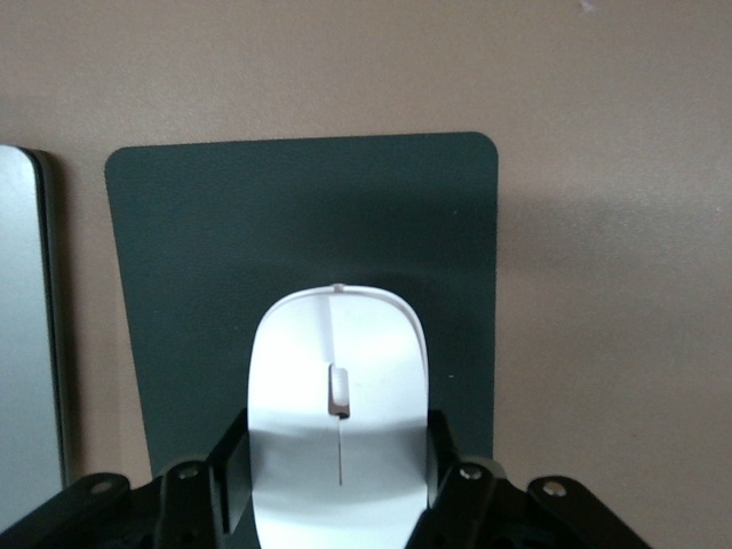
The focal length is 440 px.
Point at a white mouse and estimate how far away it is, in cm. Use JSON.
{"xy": [336, 405], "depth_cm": 13.6}
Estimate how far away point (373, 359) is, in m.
0.135
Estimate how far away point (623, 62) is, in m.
0.180
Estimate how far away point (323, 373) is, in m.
0.135
